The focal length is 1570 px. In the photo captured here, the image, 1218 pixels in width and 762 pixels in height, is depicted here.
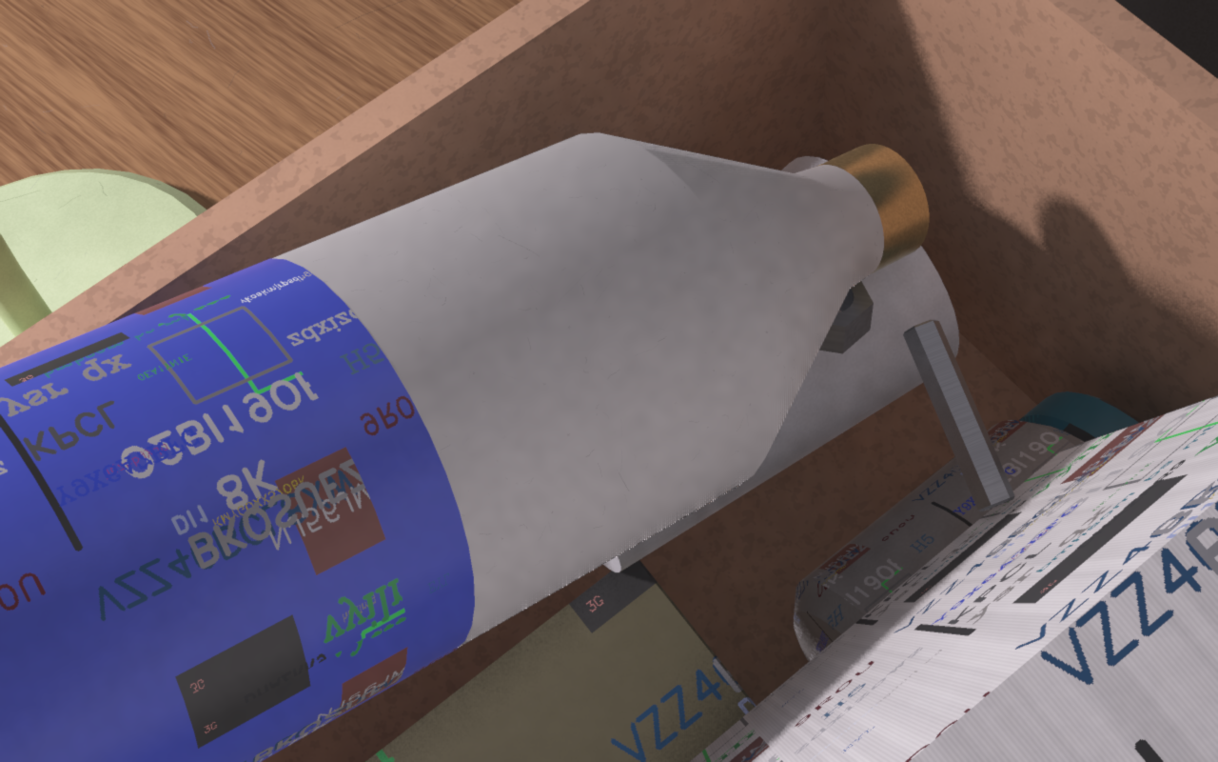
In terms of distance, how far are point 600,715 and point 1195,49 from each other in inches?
16.44

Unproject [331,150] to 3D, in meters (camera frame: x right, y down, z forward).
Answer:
(-0.065, -0.054, 0.370)

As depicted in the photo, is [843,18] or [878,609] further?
[843,18]

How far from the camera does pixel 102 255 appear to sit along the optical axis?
1.797ft

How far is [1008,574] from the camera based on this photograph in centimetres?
27.5

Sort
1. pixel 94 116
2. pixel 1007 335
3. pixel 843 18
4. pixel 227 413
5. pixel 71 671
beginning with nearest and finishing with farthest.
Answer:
pixel 71 671 < pixel 227 413 < pixel 843 18 < pixel 1007 335 < pixel 94 116

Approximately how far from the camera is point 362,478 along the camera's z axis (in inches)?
10.89

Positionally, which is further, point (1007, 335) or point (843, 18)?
point (1007, 335)

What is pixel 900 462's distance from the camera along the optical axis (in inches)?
19.71

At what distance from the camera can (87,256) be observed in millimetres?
548

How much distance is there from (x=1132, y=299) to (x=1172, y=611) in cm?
23.4

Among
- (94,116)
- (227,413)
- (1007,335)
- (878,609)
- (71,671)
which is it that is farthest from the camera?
(94,116)

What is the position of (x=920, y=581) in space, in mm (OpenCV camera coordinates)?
(71, 46, 357)

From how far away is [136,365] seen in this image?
0.276 m

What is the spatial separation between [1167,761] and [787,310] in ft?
0.497

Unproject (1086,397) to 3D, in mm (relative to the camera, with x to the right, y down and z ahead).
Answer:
(131, 5, 430)

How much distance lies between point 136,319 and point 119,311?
0.218 feet

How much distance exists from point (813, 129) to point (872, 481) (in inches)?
4.52

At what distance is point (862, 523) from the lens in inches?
19.39

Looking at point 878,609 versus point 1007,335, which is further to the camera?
point 1007,335

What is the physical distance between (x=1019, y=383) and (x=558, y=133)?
184mm

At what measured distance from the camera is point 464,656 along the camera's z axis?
48.4 centimetres

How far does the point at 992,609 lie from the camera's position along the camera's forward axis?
255 millimetres
